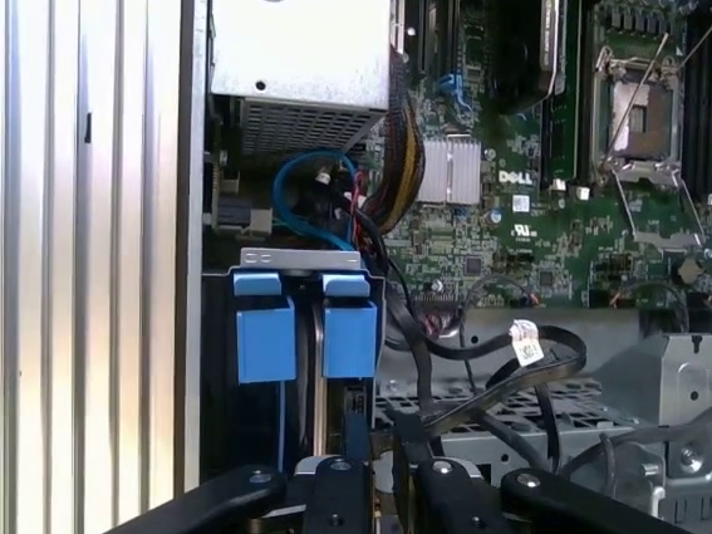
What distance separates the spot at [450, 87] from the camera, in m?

0.330m

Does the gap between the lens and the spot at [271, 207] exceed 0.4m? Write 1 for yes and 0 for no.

0

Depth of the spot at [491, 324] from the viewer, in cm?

36.3cm

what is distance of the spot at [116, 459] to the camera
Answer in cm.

30.9cm

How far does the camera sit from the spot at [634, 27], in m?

0.367m

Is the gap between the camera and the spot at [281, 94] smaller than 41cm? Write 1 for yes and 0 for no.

1

